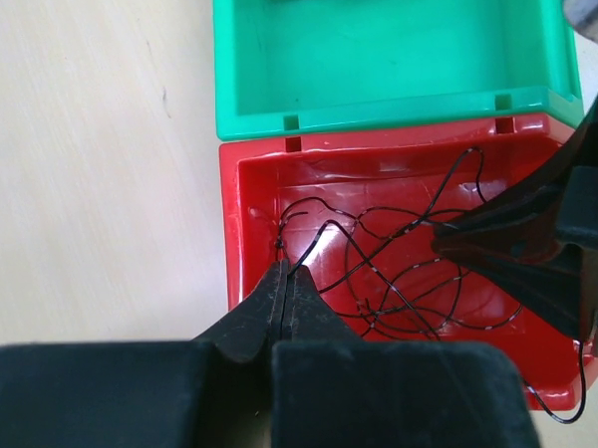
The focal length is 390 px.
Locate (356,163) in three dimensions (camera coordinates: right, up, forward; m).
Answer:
(0.028, 0.030, 0.192)

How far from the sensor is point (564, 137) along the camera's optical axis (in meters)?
0.172

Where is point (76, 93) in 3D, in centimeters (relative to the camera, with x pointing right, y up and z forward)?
(-15.9, 9.4, 28.0)

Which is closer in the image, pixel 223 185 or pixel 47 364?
pixel 47 364

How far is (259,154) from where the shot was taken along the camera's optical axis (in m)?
0.174

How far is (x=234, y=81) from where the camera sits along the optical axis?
179 mm

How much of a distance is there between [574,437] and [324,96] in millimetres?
253

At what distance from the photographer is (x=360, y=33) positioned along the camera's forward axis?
0.247 m

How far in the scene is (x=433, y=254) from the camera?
9.21 inches

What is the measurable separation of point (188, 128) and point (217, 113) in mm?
96

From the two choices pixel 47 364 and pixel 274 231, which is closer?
pixel 47 364

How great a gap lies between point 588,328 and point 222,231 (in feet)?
0.653

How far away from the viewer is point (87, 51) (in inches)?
11.03

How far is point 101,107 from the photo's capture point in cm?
27.7

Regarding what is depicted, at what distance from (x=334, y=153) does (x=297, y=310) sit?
3.63 inches

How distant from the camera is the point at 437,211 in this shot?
231 mm

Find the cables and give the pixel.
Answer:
[403, 282]

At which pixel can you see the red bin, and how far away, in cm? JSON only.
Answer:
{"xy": [245, 197], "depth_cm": 18.1}

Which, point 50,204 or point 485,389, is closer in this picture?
point 485,389
